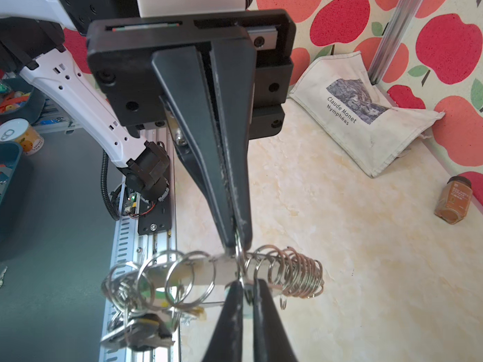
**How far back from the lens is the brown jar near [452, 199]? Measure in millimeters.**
about 518 millimeters

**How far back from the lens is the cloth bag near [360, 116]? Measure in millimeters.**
about 615 millimeters

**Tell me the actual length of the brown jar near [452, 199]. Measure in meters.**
about 0.114 meters

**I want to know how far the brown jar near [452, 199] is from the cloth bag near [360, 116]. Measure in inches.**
about 10.4 inches

